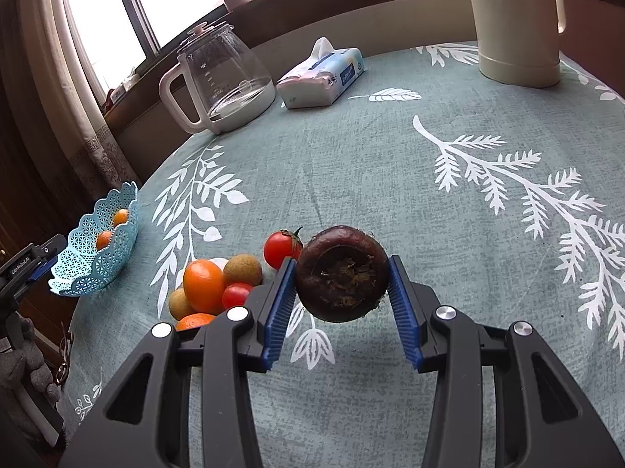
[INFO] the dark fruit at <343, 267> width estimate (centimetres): 3.9
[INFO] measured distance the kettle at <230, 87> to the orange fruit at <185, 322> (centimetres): 41.7
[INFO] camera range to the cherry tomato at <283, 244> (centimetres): 17.5
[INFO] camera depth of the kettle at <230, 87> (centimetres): 42.5
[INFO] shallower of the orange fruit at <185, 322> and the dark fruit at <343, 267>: dark fruit
